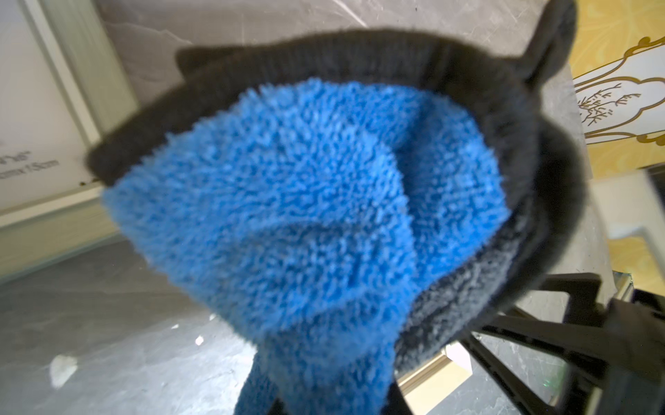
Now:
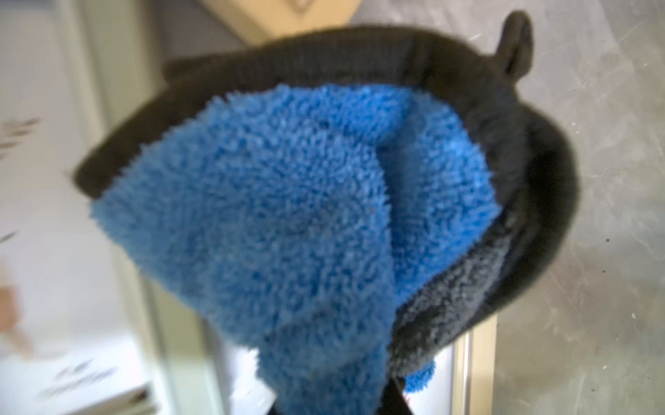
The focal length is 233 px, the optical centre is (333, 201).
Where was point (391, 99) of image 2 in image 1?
moved
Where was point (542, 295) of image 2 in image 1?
hidden
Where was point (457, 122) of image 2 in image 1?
moved
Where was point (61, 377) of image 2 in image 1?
out of view
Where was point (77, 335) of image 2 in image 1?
out of view
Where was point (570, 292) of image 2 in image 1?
hidden
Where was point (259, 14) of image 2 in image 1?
out of view
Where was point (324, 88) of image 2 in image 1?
moved
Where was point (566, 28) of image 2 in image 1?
out of view
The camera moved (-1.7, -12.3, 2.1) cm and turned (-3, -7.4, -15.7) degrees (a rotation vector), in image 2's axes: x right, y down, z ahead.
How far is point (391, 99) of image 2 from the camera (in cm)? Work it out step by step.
In image 1: it moved, so can't triangulate
Estimated depth: about 5.5 cm
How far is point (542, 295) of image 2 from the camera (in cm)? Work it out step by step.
In image 1: hidden, so can't triangulate
Estimated depth: about 19.9 cm
